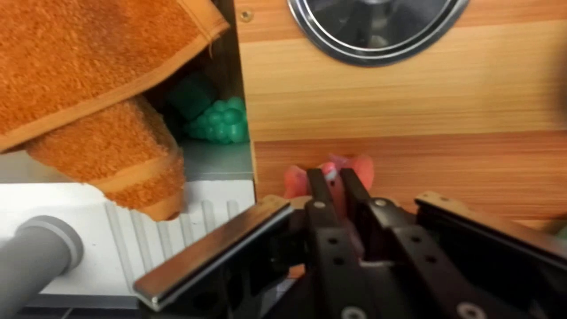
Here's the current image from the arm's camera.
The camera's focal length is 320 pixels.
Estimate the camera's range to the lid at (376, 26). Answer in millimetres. ~185 mm
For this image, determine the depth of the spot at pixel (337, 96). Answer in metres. ~0.206 m
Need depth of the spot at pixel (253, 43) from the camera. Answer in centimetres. ~19.8 cm
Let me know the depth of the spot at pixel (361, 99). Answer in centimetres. ~20.5 cm
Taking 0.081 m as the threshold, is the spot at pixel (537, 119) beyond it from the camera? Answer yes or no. Yes
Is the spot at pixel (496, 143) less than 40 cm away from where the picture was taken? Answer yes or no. Yes
